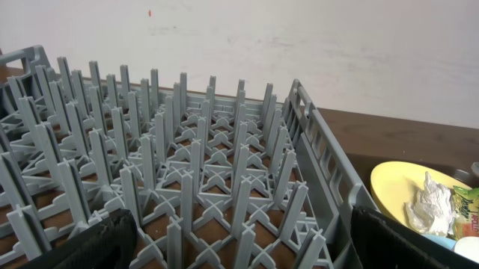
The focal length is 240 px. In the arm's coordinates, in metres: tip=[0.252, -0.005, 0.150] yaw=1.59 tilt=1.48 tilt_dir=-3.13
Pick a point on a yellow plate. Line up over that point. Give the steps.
Yellow plate: pixel (398, 176)
Going straight down, the gripper lands: below the picture
Offset right in the picture ≈ 0.286 m
Offset up in the picture ≈ 0.243 m
Picture right, in the arm's axes = (cos(yaw), sin(yaw)) = (cos(1.59), sin(1.59)) = (-0.019, 1.000)
Picture up, in the arm's axes = (-sin(yaw), cos(yaw)) = (-1.000, -0.019)
Move = offset right × picture right + offset up × picture up = 0.286 × (-0.019, 1.000) + 0.243 × (-1.000, -0.019) = (-0.248, 0.281) m
New position = tip + move = (0.252, -0.005) + (-0.248, 0.281) = (0.004, 0.276) m
Length of the move = √((-0.248)² + 0.281²) = 0.375 m
Lined up to begin with (within 0.02 m)? 0.375 ≥ 0.02, so no
